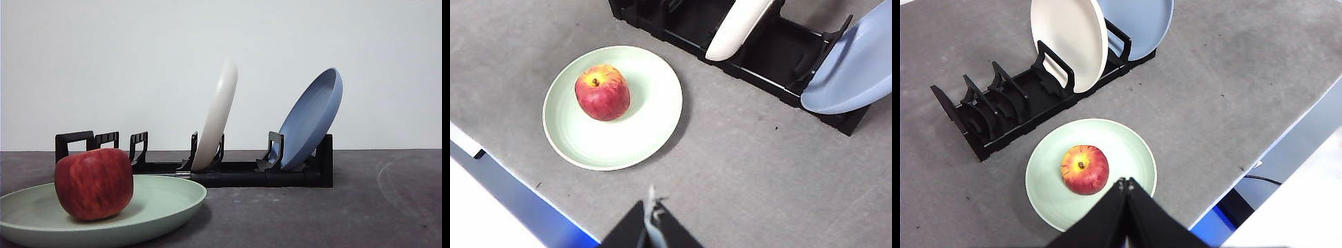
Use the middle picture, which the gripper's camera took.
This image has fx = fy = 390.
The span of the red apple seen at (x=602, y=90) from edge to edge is seven centimetres.
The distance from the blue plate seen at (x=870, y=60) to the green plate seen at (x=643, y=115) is twenty-nine centimetres.
